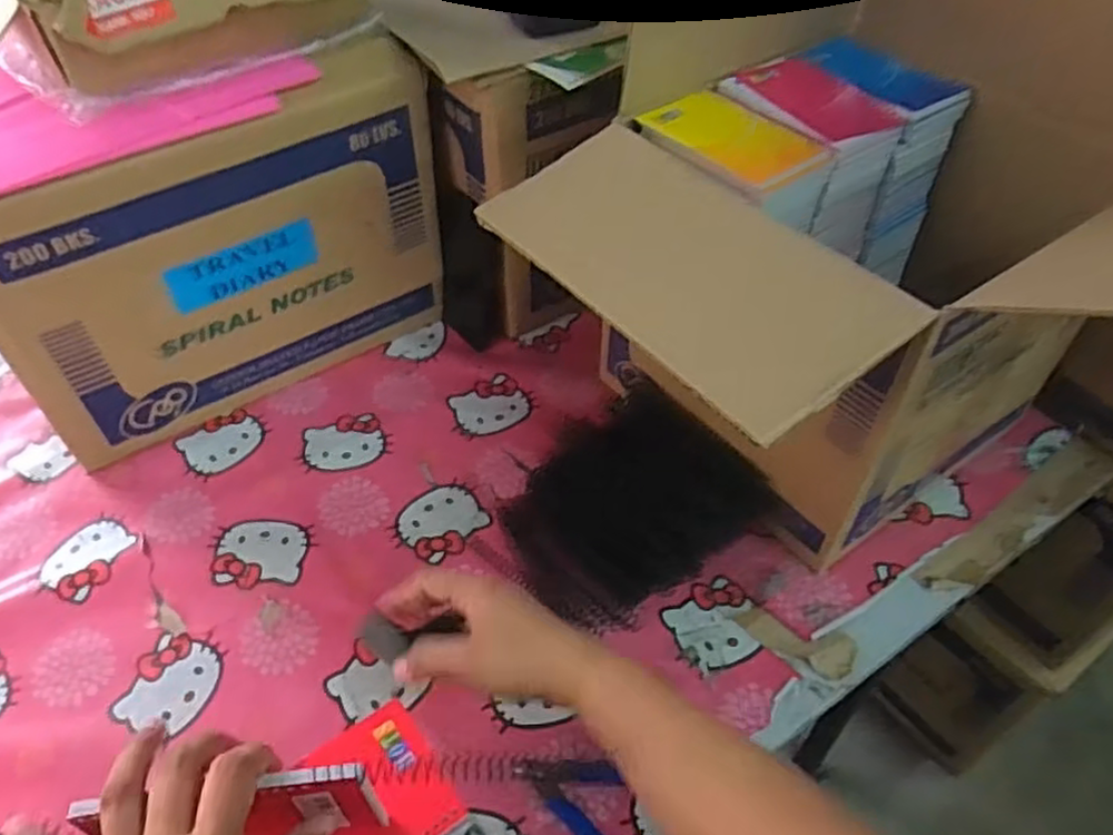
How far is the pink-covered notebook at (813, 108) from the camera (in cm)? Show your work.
Endpoints: (719, 83), (906, 121)
Physical span ≈ 15.6 cm
Span in pixels = √((906 - 719)² + (121 - 83)²) = 191 px
Focal length ≈ 780 px
Distance = focal length × physical span / span in pixels = 780 × 15.6 / 191 = 63.7 cm
